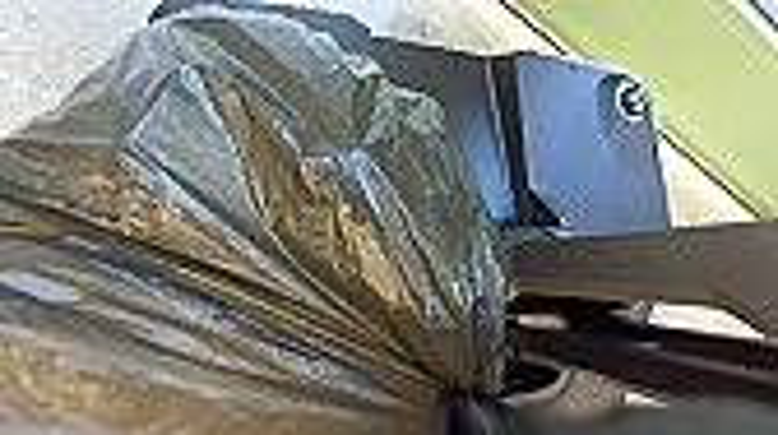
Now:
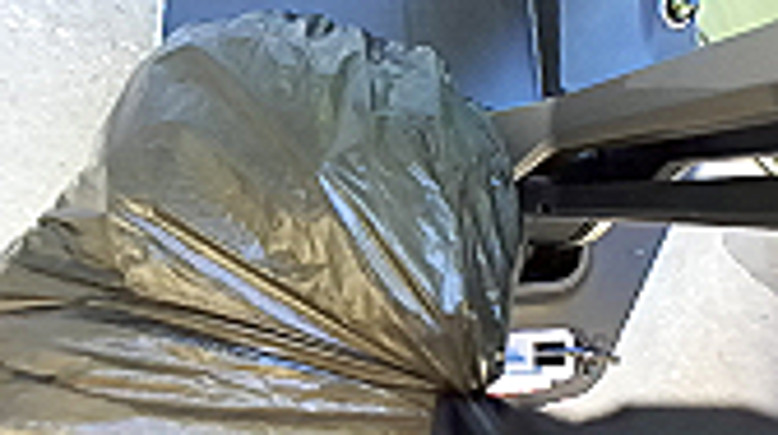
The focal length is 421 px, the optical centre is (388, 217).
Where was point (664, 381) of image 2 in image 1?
hidden
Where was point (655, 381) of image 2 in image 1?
hidden
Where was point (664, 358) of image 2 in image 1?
hidden
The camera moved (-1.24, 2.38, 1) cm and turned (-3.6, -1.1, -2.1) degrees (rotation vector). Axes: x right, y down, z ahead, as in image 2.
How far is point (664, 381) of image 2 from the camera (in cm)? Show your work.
In image 1: hidden, so can't triangulate
Depth by eye ≈ 114.4 cm
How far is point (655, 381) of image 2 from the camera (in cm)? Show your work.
In image 1: hidden, so can't triangulate
Depth by eye ≈ 113.4 cm
